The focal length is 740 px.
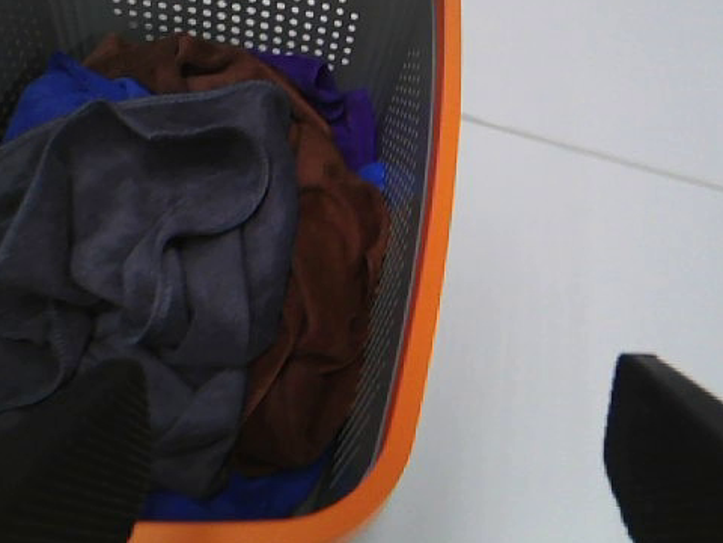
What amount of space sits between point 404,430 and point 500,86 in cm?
43.8

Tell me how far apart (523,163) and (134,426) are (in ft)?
1.69

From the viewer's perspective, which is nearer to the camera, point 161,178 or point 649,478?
point 649,478

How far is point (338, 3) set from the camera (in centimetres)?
49.6

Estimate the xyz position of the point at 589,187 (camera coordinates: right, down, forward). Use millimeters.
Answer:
(183, -67, 591)

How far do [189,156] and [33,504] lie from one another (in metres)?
0.38

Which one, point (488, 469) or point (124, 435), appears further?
point (488, 469)

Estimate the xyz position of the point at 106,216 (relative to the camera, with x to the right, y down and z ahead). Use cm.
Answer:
(-14.0, -3.0, 41.0)

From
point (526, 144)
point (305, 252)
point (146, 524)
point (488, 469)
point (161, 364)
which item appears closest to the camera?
point (146, 524)

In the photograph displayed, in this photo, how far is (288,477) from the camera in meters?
0.39

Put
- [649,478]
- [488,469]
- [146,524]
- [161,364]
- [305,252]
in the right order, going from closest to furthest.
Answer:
[649,478] < [146,524] < [161,364] < [305,252] < [488,469]

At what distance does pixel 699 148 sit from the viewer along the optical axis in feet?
2.08

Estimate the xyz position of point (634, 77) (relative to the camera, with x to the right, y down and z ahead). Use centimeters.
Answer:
(24.9, -17.6, 66.4)

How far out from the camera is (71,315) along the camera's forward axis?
39.9 cm

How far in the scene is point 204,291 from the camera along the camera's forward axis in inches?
14.47

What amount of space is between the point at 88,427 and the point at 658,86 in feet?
2.20

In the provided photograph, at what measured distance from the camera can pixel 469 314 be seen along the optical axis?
0.51 meters

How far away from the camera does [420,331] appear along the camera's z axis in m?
0.28

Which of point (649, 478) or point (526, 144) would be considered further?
point (526, 144)

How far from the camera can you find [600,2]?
2.329 feet

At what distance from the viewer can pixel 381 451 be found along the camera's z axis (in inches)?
10.13

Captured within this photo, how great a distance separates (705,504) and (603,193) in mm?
527

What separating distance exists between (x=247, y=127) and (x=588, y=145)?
311 mm
